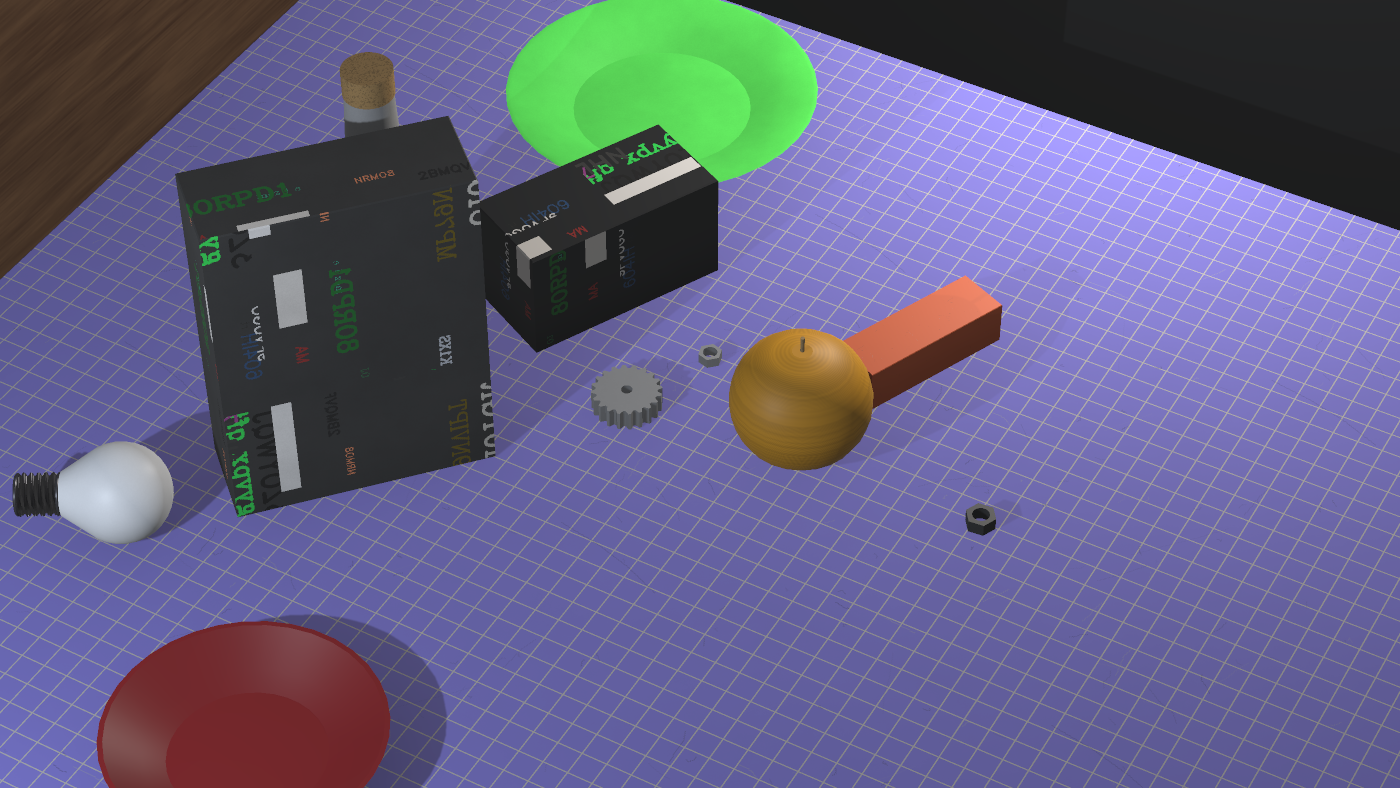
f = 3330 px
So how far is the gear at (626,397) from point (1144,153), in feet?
Approx. 1.3 ft
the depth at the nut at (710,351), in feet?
Approx. 6.6 ft
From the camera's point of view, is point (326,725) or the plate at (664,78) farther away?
The plate at (664,78)
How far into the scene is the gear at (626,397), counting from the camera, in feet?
Approx. 6.5 ft
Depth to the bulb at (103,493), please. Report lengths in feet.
Approx. 6.1 ft
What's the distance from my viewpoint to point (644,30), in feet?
Approx. 7.4 ft
